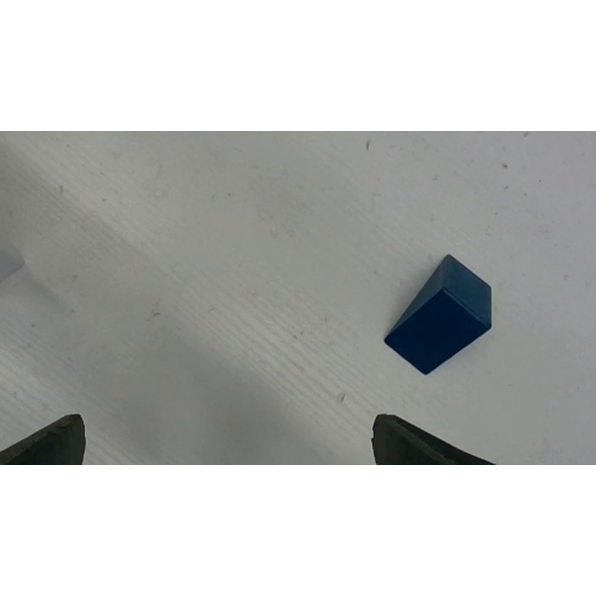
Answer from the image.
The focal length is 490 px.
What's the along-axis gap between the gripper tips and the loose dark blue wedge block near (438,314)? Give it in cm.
7.6
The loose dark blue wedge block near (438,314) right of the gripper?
Yes
